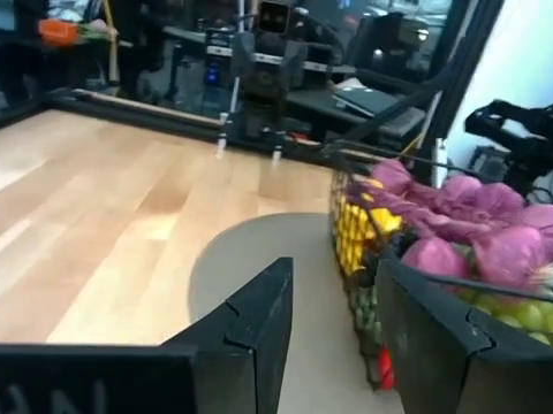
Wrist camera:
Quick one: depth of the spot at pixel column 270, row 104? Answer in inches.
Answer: 23.1 in.
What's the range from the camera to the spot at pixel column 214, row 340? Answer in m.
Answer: It's 0.061 m away.
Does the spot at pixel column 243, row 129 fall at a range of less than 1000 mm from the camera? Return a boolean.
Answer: true
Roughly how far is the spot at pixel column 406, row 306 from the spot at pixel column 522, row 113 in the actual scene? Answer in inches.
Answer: Around 35.1 in, point to point.
